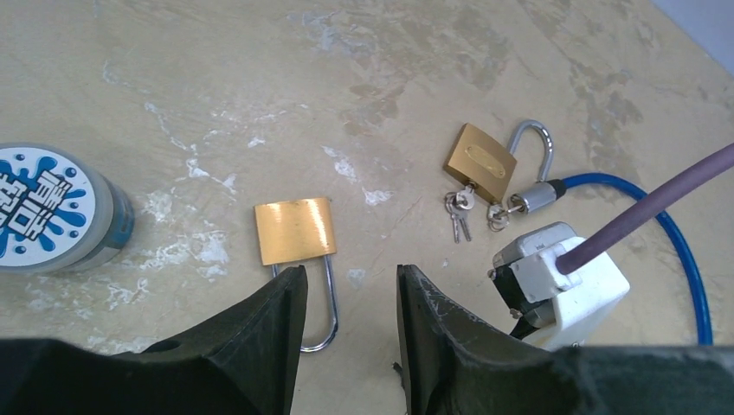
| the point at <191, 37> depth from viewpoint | 0.284 meters |
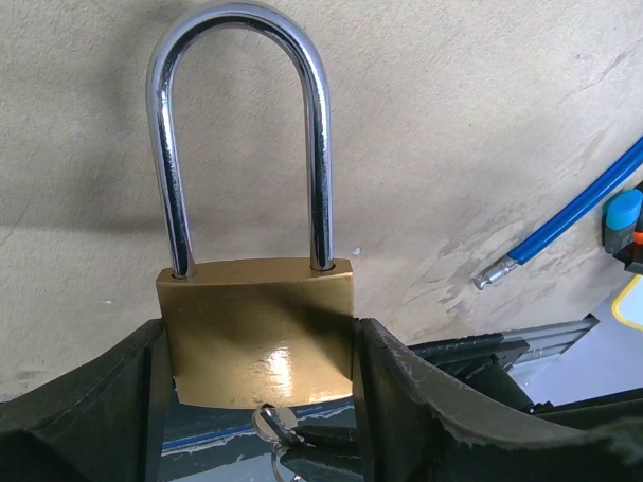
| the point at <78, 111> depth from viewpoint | 0.122 meters |
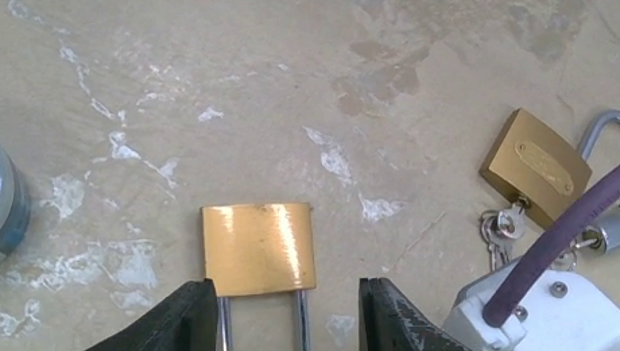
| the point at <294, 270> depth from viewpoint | 0.293 meters |
